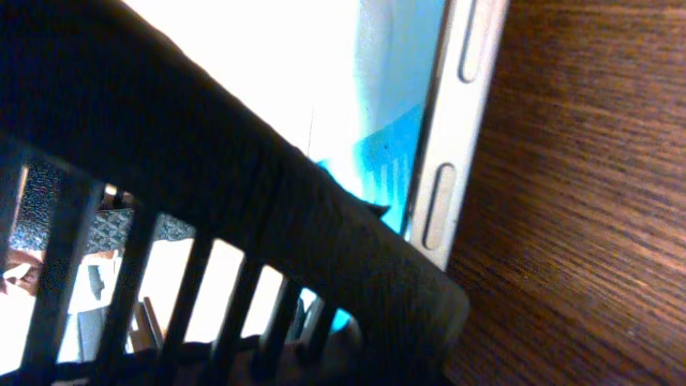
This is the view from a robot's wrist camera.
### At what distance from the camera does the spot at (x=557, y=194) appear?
2.5 in.

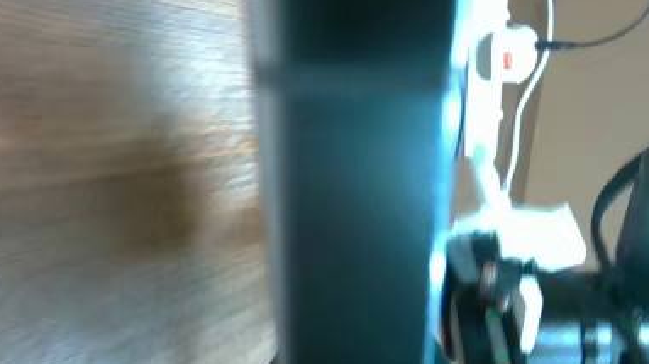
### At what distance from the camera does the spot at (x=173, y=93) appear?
8.3 in.

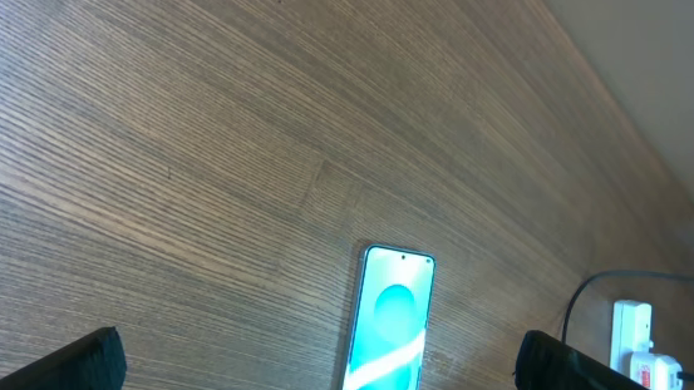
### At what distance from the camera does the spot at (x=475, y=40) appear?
14.8 in.

